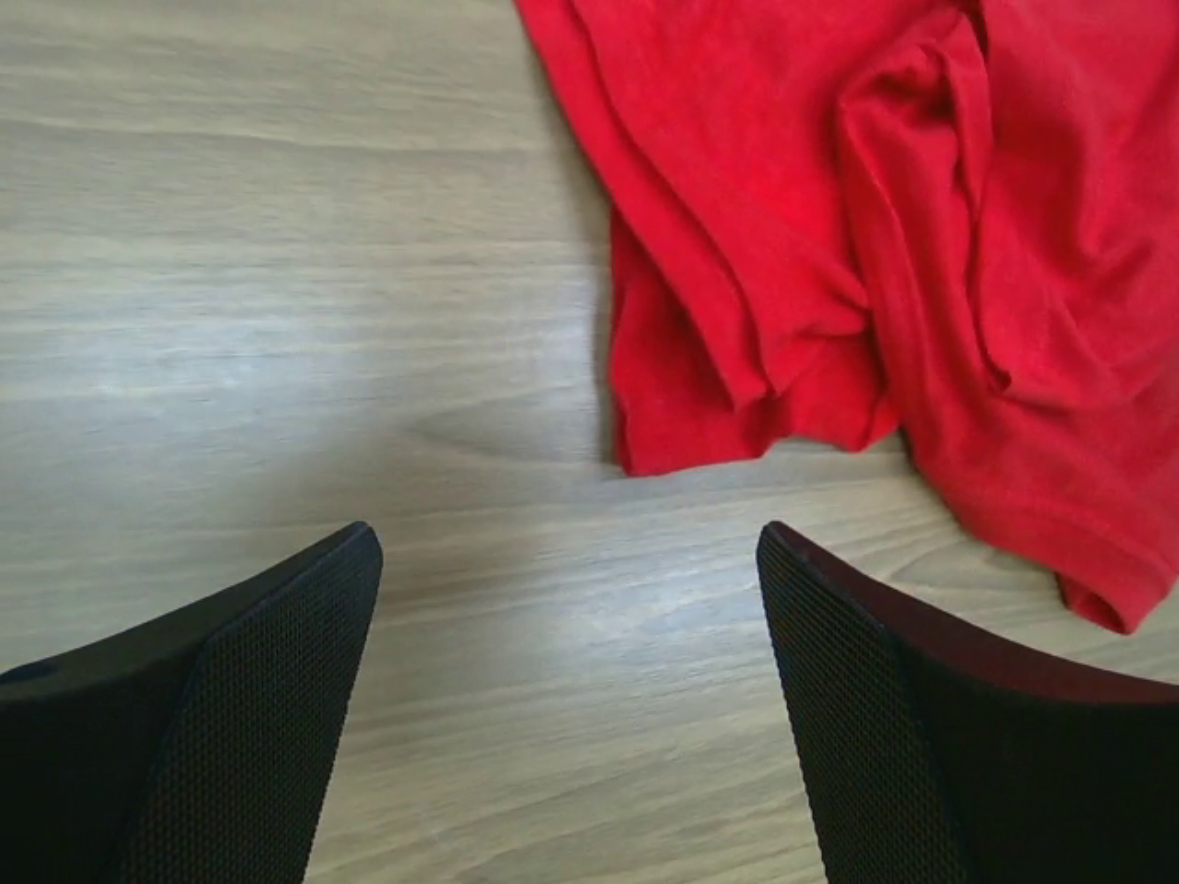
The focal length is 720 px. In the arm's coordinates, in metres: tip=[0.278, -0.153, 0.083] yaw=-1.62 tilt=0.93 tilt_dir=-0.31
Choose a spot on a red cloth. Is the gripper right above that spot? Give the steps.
Red cloth: at (898, 210)
Going straight down, the gripper lands at: (497, 516)
Offset right in the picture ≈ 0.117 m
Offset up in the picture ≈ 0.092 m
Picture right, in the arm's axes = (cos(yaw), sin(yaw)) = (cos(-1.62), sin(-1.62)) = (-0.049, -0.999)
Picture up, in the arm's axes = (-sin(yaw), cos(yaw)) = (0.999, -0.049)
Move = offset right × picture right + offset up × picture up = 0.117 × (-0.049, -0.999) + 0.092 × (0.999, -0.049) = (0.086, -0.121) m
Goal = tip + move = (0.278, -0.153) + (0.086, -0.121) = (0.364, -0.274) m
Length of the move = √(0.086² + (-0.121)²) = 0.148 m
Lined up (within 0.02 m)? 0.148 ≥ 0.02, so no
